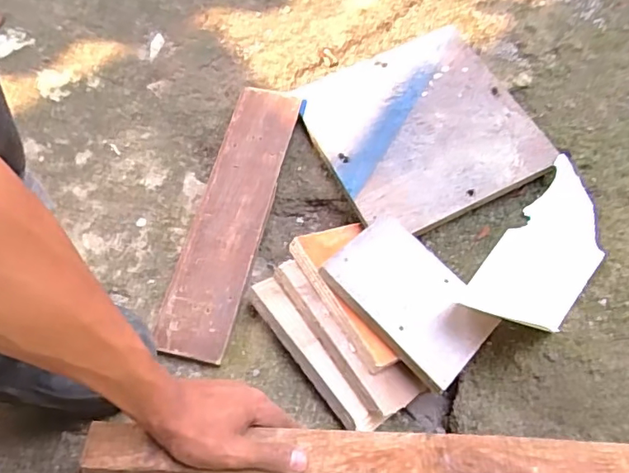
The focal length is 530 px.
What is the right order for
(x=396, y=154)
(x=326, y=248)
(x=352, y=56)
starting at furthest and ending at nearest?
(x=352, y=56), (x=396, y=154), (x=326, y=248)

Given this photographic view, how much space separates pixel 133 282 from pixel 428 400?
0.351 meters

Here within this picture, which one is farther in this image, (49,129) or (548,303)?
(49,129)

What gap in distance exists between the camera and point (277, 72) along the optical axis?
742 millimetres

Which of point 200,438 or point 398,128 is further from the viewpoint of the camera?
point 398,128

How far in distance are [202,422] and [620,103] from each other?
659mm

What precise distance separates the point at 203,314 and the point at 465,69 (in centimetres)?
46.3

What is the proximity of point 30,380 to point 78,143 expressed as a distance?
35.1 centimetres

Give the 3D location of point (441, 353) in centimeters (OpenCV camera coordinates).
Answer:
(12.5, 11.6, 52.7)

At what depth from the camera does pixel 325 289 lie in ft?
1.819

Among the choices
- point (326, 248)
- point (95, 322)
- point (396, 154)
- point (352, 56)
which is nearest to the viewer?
point (95, 322)

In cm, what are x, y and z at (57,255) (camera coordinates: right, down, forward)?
(-14.4, 1.1, 29.8)

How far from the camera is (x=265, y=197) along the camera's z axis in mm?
631

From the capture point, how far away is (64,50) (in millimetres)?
783

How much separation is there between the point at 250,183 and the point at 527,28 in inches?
18.58

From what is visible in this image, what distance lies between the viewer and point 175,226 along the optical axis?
0.639 m

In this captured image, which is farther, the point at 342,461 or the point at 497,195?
the point at 497,195

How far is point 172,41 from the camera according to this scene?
0.792 metres

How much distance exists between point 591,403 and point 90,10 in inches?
33.77

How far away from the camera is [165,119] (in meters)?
0.721

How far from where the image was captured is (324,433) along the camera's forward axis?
1.462ft

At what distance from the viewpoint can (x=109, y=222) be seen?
0.641 metres

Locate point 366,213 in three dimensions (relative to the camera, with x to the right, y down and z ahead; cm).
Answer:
(6.1, -2.7, 62.7)
